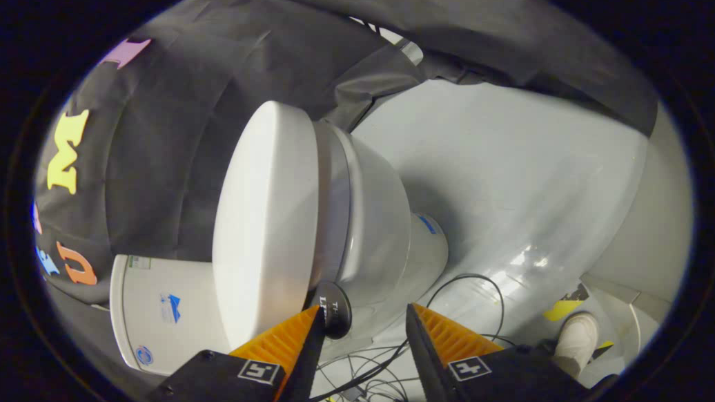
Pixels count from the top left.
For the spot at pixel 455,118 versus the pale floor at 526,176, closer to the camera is the pale floor at 526,176.
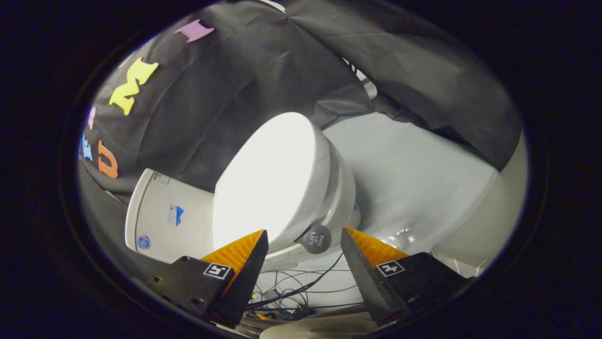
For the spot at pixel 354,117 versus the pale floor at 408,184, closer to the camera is the pale floor at 408,184.
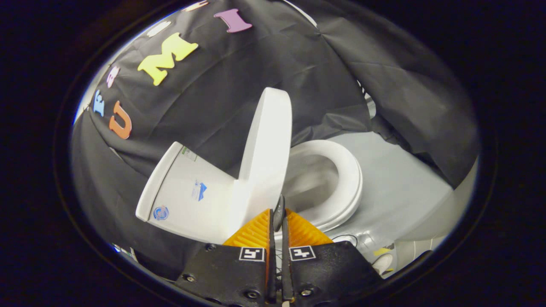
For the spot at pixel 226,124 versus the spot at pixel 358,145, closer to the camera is the spot at pixel 358,145.
